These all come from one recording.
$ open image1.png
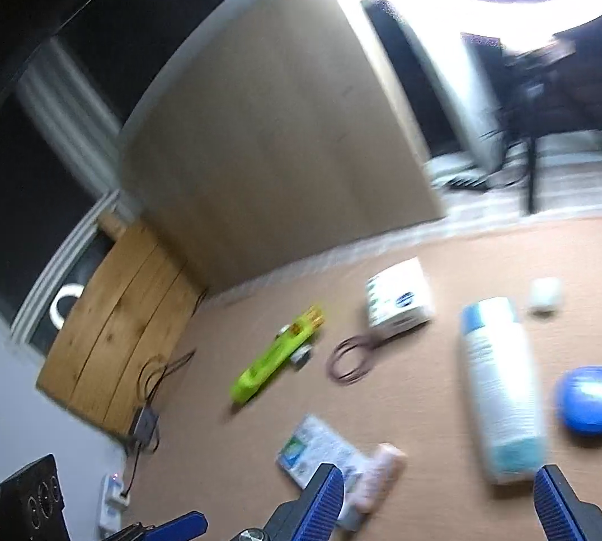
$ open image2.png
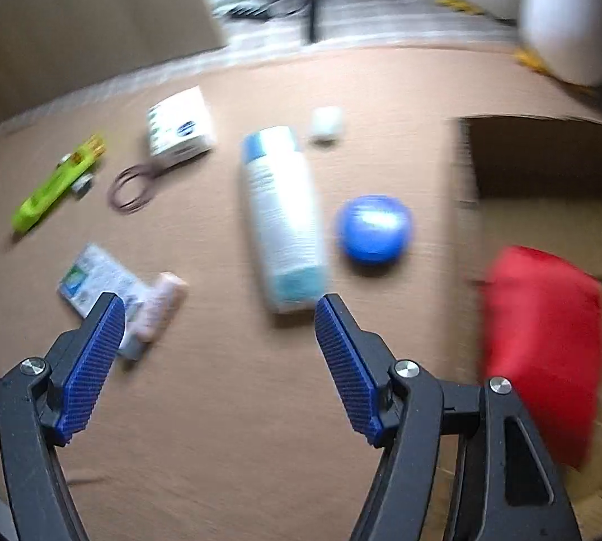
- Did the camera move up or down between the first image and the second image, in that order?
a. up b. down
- b
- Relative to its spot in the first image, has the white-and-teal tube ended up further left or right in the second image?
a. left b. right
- a
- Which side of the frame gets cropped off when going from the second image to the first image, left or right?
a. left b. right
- b
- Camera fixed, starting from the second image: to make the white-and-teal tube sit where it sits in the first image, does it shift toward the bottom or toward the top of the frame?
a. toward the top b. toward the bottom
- b
